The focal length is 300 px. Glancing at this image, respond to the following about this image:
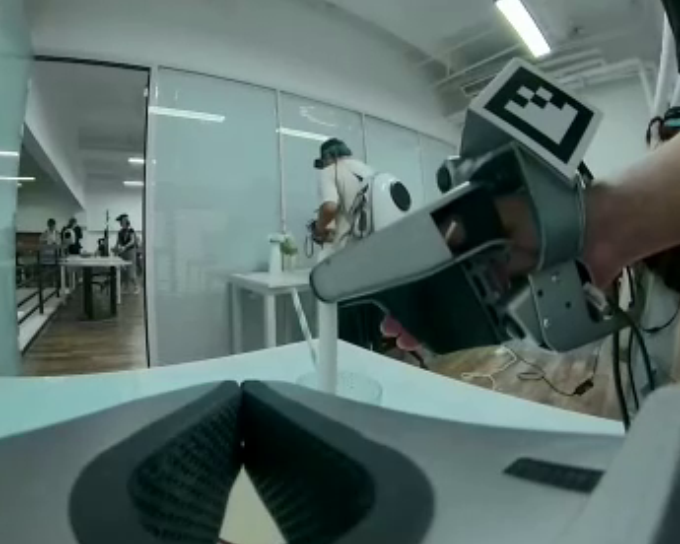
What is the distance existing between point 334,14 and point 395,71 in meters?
1.092

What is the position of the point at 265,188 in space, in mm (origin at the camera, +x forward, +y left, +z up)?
(2225, 571, 662)

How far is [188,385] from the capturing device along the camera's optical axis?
40.6 centimetres

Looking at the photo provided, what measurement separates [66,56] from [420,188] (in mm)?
3845

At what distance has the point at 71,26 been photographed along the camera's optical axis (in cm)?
103.9

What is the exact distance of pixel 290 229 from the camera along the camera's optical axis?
7.933 ft

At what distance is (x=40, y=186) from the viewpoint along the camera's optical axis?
2.456 meters

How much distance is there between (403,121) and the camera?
3449 millimetres

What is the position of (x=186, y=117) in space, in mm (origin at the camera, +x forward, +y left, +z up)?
(1736, 1054, 1118)

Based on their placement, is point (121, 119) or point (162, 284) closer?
point (162, 284)

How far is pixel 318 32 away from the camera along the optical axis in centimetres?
250.4

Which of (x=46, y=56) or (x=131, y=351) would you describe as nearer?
(x=46, y=56)

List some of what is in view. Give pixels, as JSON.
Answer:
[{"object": "cup", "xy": [251, 517]}]

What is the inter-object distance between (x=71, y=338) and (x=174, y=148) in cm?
220.5

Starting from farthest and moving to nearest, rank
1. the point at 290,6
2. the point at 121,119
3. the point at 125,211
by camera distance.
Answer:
the point at 125,211 → the point at 290,6 → the point at 121,119

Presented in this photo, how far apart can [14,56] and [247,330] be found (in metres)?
2.336

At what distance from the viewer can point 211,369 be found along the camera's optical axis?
47.5cm

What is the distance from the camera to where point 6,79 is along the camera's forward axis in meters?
0.657
